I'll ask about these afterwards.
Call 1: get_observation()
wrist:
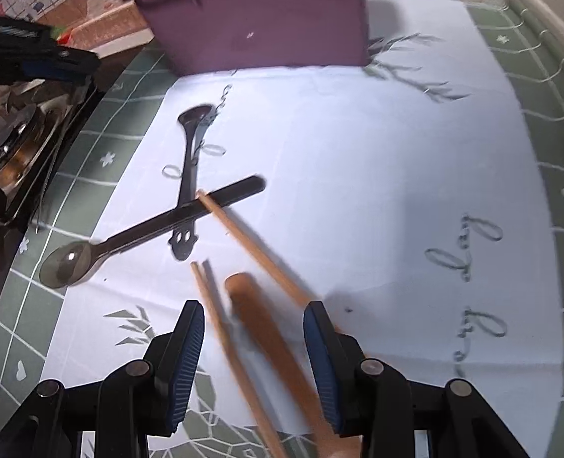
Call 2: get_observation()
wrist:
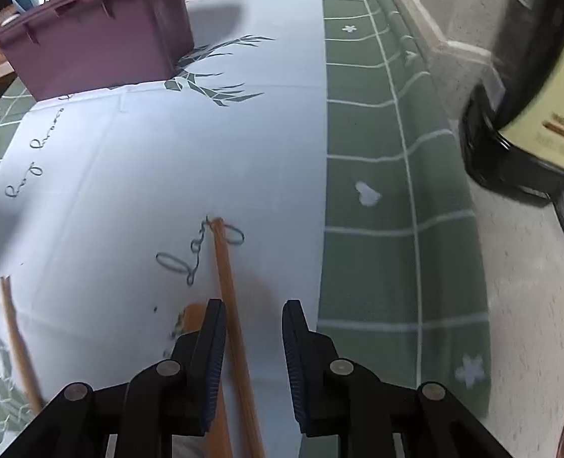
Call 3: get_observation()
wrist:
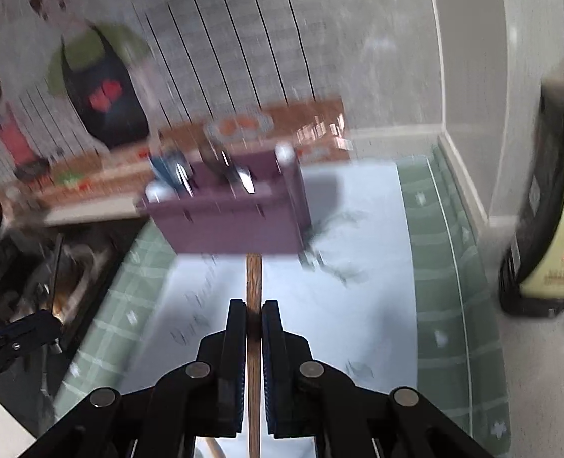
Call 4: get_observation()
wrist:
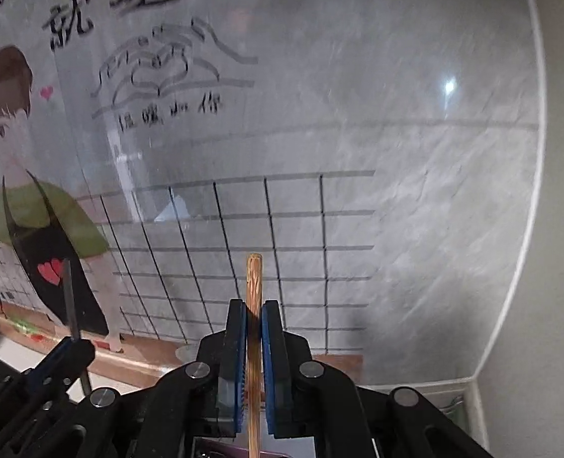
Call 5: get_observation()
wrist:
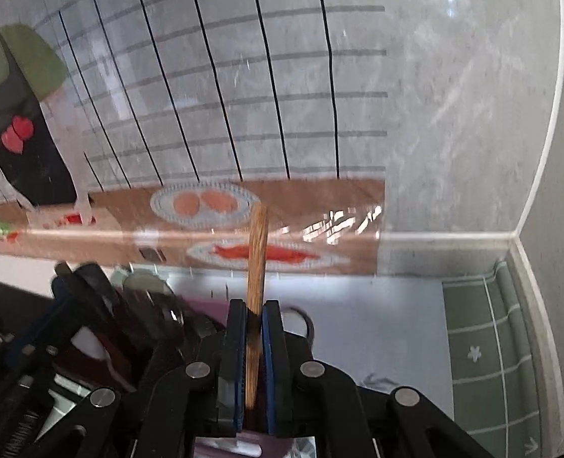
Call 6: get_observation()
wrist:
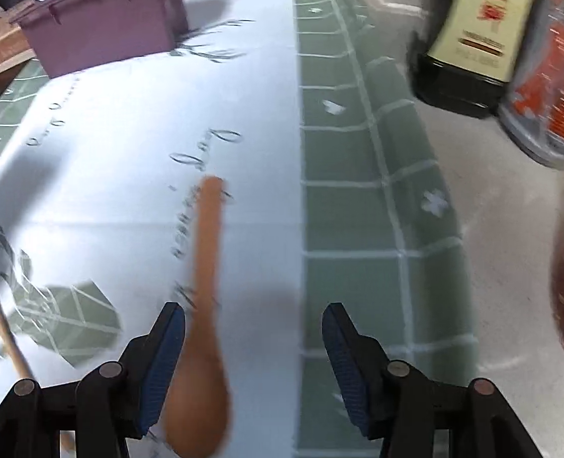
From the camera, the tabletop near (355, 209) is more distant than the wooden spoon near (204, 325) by 2.6 cm.
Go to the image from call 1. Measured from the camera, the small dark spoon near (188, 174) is 19.8 cm away.
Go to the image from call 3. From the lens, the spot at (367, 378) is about 24.0 cm away.
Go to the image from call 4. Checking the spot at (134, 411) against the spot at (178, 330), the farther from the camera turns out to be the spot at (178, 330).
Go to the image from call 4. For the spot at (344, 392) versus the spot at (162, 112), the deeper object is the spot at (162, 112).
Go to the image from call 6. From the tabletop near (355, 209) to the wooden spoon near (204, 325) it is 9.8 cm.
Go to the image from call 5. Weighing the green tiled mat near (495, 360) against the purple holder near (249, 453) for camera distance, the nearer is the purple holder.
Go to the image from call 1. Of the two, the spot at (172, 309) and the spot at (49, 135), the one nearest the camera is the spot at (172, 309).
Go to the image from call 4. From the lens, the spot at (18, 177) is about 26.9 cm away.
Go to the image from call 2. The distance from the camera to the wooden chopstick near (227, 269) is 14.9 cm.
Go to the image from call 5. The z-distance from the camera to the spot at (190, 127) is 23.3 cm.
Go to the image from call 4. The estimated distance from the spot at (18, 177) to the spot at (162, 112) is 23.3 cm.
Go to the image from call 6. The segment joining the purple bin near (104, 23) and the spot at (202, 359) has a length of 31.6 cm.
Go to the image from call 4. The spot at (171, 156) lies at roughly 23.0 cm from the camera.
